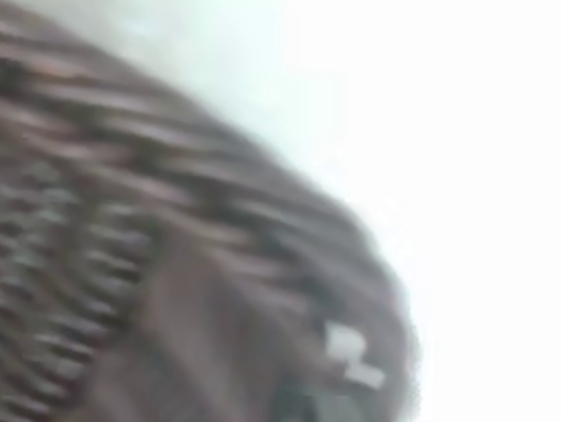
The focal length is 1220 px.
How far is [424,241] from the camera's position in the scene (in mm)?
291

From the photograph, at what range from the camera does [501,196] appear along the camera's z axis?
0.948 feet

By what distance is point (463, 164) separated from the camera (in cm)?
28.6

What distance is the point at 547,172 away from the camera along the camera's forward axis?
0.944 feet

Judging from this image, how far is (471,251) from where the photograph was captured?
0.292 metres

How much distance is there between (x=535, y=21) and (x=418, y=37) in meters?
0.025

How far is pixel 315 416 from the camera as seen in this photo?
0.120 meters

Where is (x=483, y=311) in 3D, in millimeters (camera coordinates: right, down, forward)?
(47, 24, 297)

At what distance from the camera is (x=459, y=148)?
285 millimetres

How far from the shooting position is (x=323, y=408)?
0.403 feet

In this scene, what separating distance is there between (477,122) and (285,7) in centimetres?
5.1

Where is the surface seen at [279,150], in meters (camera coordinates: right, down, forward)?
(0.000, -0.014, 0.282)

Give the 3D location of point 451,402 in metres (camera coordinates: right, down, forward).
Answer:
(0.040, 0.046, 0.303)

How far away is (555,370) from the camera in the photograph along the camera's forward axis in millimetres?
302
